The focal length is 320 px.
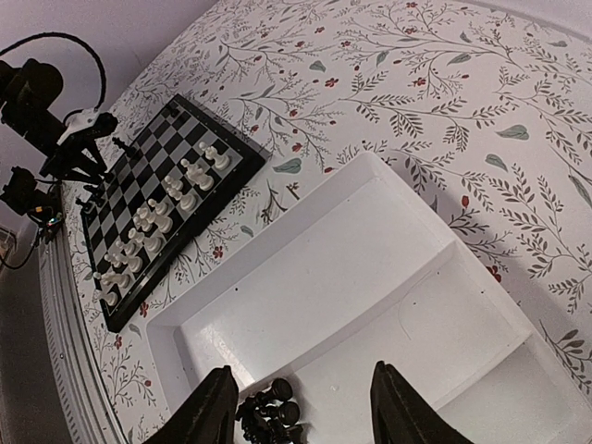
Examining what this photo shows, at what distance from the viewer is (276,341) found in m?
0.246

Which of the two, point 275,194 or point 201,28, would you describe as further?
point 201,28

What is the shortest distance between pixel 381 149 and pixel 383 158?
1.1cm

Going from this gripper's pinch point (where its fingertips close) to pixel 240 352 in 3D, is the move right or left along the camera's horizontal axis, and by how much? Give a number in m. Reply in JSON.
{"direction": "left", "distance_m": 0.051}

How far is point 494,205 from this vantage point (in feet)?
0.707

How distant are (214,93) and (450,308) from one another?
444mm

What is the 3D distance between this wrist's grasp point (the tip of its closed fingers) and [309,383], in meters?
0.146

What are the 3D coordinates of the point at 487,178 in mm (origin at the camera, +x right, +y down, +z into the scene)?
(156, -34, 227)

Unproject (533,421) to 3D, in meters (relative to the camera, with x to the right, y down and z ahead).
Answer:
(0.156, 0.133, 0.138)

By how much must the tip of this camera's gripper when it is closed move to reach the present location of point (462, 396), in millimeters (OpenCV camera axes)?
(110, 66, 76)

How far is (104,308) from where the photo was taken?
341 mm

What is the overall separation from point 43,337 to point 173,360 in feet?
1.250

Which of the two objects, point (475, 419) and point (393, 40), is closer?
point (475, 419)

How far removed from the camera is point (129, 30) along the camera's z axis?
66.6 centimetres

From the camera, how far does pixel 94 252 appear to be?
0.401m

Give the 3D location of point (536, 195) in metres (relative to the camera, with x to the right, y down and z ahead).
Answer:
(0.191, -0.019, 0.202)

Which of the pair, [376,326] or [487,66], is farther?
[487,66]

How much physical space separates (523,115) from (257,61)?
382 millimetres

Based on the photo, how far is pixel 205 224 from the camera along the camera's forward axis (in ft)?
1.098

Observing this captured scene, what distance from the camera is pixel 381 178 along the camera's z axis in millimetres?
266

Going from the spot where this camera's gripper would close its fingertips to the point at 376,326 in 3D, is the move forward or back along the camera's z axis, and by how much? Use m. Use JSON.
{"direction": "forward", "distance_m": 0.124}

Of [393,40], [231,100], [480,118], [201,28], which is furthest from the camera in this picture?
[201,28]

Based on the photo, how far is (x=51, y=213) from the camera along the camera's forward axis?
553 millimetres

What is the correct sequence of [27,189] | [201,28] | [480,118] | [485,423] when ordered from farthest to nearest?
[201,28] > [27,189] > [480,118] > [485,423]

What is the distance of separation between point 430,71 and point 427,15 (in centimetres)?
12.9

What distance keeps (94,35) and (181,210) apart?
0.673 m

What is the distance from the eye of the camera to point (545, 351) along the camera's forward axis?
0.448ft
